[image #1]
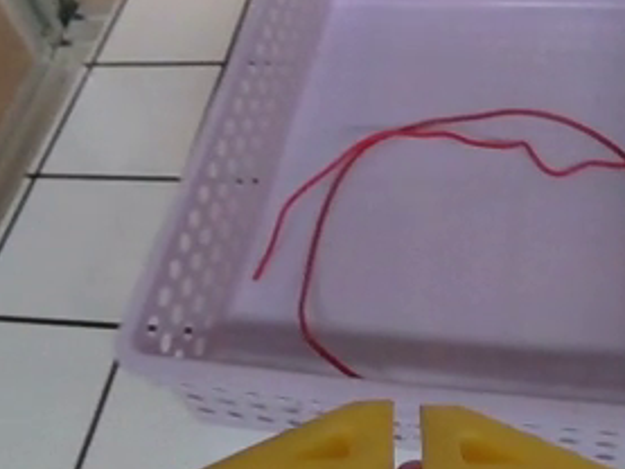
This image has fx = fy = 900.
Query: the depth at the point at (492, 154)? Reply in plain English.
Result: Along the camera's viewing axis, the point at (492, 154) is 503 mm out.
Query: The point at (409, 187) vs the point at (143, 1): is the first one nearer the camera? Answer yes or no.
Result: Yes.
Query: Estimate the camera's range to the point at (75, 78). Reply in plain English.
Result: The range from the camera to the point at (75, 78) is 629 mm.
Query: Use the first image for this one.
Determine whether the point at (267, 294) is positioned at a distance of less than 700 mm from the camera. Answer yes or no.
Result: Yes.
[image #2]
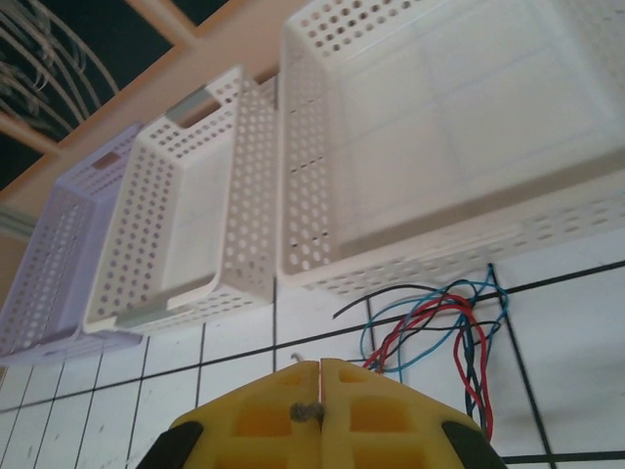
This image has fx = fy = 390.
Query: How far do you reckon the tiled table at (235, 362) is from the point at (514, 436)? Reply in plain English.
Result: The distance of the tiled table at (235, 362) from the point at (514, 436) is about 248 mm.
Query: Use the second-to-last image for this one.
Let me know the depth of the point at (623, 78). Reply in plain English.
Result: The point at (623, 78) lies at roughly 515 mm from the camera.
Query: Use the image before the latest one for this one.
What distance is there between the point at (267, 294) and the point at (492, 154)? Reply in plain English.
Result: The segment joining the point at (267, 294) and the point at (492, 154) has a length of 149 mm.
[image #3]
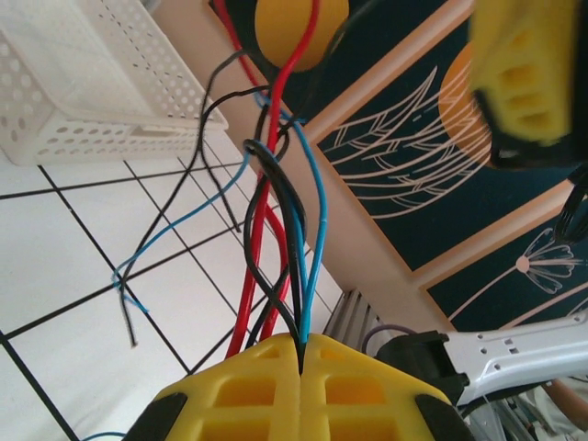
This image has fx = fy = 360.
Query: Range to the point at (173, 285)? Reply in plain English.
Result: From the viewpoint of this photo, the point at (173, 285) is 361 mm away.
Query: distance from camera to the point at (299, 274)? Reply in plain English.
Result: From the viewpoint of this photo, the point at (299, 274) is 94 mm away.
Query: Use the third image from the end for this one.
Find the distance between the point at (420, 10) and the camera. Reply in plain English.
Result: The range from the camera to the point at (420, 10) is 586 mm.
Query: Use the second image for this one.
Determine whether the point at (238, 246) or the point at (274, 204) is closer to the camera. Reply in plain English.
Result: Of the two, the point at (238, 246) and the point at (274, 204), the one nearest the camera is the point at (238, 246).
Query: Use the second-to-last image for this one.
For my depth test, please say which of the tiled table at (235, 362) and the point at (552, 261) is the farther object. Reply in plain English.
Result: Comparing the point at (552, 261) and the tiled table at (235, 362), the more distant object is the tiled table at (235, 362).
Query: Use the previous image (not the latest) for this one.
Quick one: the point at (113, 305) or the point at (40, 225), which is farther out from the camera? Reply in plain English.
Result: As for the point at (40, 225) and the point at (113, 305), the farther away is the point at (40, 225).
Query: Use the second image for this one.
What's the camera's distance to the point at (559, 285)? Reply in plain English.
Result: From the look of it, the point at (559, 285) is 249 mm from the camera.
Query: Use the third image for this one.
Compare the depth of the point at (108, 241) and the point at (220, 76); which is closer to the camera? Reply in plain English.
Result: Comparing the point at (108, 241) and the point at (220, 76), the smaller distance from the camera belongs to the point at (108, 241).
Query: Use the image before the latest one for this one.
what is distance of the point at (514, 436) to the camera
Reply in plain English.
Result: The estimated depth of the point at (514, 436) from the camera is 229 mm.
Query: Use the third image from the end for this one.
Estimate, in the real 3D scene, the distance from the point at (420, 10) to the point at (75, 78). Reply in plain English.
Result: The direct distance between the point at (420, 10) and the point at (75, 78) works out to 245 mm.
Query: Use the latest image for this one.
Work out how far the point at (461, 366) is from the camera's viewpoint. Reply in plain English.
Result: Seen from the camera, the point at (461, 366) lies at a depth of 364 mm.
